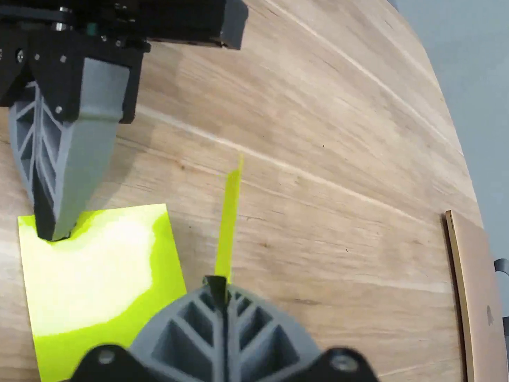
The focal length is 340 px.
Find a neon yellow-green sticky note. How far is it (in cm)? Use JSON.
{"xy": [95, 284], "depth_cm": 16.5}
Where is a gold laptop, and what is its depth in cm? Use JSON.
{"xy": [474, 267], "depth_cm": 46.3}
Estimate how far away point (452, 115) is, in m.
2.253
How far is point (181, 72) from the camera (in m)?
0.244
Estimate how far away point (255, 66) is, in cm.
29.9
